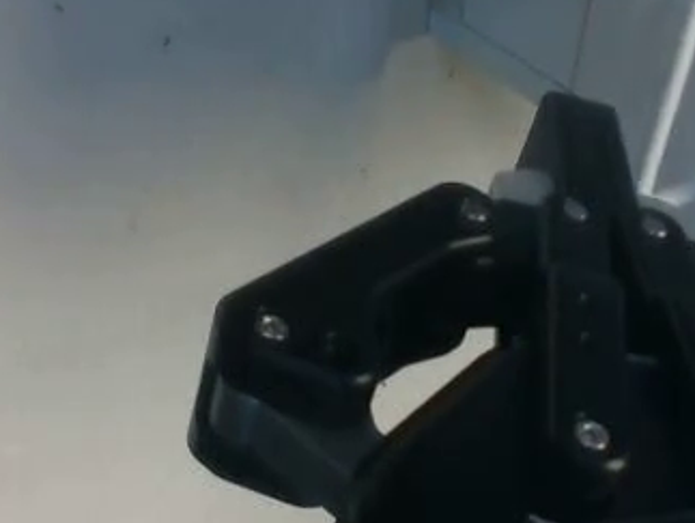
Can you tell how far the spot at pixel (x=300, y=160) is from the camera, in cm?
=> Approximately 65.3 cm.
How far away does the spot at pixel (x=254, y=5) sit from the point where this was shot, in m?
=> About 0.579 m.
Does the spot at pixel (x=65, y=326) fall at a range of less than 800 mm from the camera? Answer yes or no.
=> Yes
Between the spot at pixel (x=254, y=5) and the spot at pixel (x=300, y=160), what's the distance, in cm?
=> Somewhere around 9.7 cm.
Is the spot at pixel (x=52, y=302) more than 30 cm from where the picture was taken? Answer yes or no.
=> Yes
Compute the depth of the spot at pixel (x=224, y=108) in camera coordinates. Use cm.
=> Roughly 60.2 cm.
